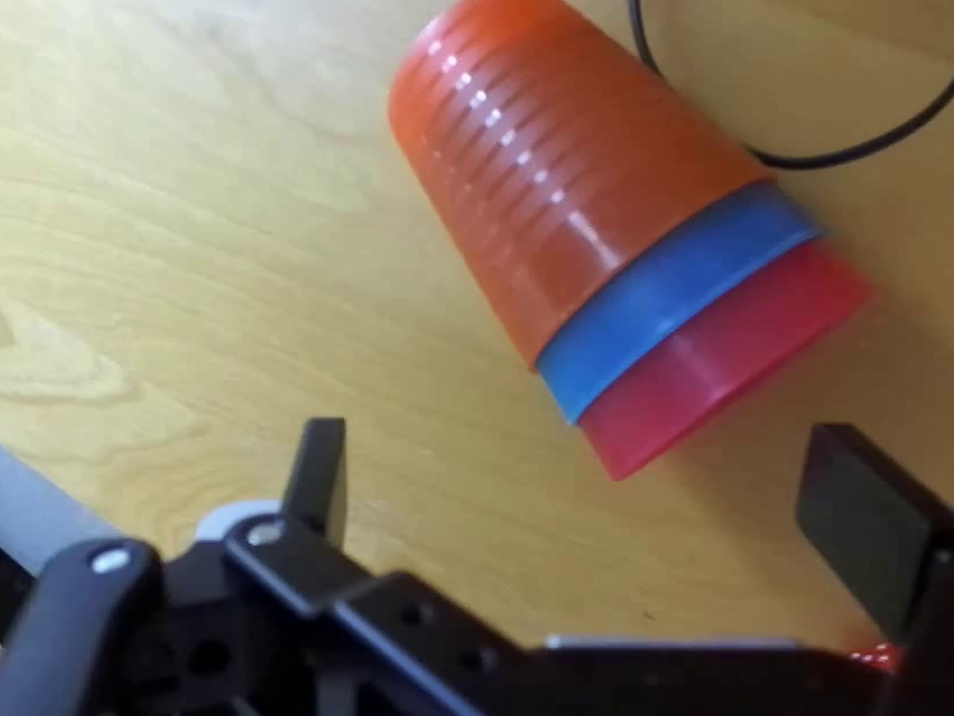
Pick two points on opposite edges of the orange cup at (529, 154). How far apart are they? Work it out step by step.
Actual size: about 6.0 cm
Edge pixels: (444, 224), (639, 65)
Size in the image = sqrt((639 - 444)^2 + (224 - 65)^2) = 252 px
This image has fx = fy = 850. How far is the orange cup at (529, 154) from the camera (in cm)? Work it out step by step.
Depth = focal length * actual size / size in the image = 850 * 6.0 / 252 = 20.2 cm
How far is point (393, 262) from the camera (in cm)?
28.3
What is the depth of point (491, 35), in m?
0.21
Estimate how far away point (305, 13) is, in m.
0.28
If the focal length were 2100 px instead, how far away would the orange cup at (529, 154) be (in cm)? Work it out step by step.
Depth = focal length * actual size / size in the image = 2100 * 6.0 / 252 = 50.0 cm
